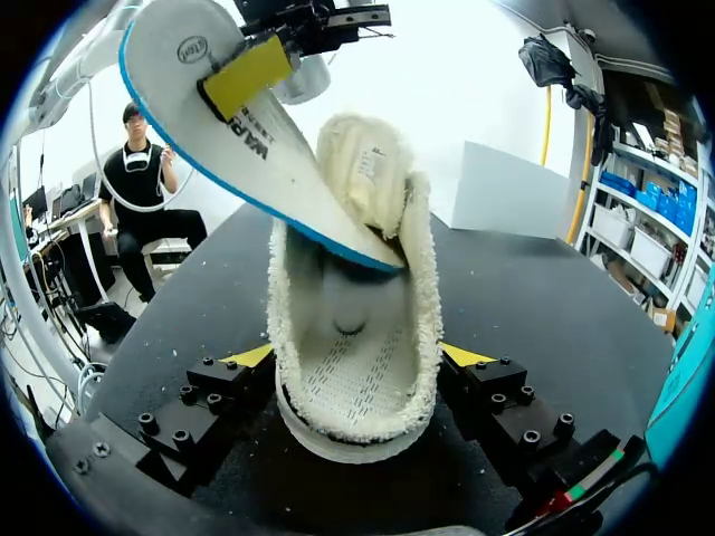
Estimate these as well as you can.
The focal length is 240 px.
So how far away from us is the spot at (469, 208) in this picture, in cm? Just the number.
33.6
how far away is the spot at (193, 276) from the camera in this shot
In cm, please. Just the number.
19.0
Estimate the distance between the camera and the shoe at (358, 392). In cm, please. Just the number.
9.1
camera to the spot at (334, 396) distance pls
In cm, please. Just the number.
8.7
From where the camera stands, is the spot at (464, 332) or the spot at (525, 174) closer?
spot at (464, 332)
Tell which is farther away: the spot at (222, 288) or the spot at (359, 70).
spot at (359, 70)
